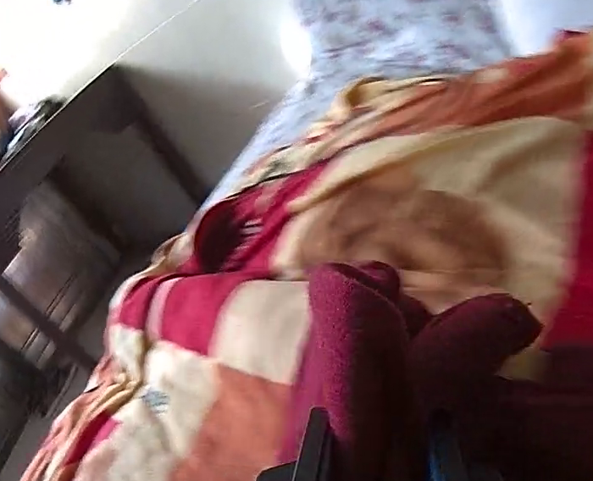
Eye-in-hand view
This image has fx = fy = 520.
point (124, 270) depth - 95.8 in
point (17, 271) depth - 85.0 in
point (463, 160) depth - 15.5 in
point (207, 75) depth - 63.4 in
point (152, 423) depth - 16.7 in
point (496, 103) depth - 16.4 in
